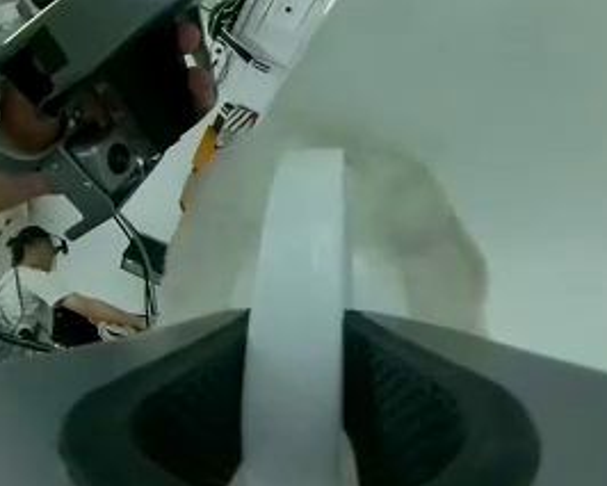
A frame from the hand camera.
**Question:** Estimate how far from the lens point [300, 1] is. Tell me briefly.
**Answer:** I'd say 65.6 inches.

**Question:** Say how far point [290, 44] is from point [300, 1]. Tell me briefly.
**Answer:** Roughly 11.6 inches in a straight line.

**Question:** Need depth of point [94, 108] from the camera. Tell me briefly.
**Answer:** Around 6.4 inches.

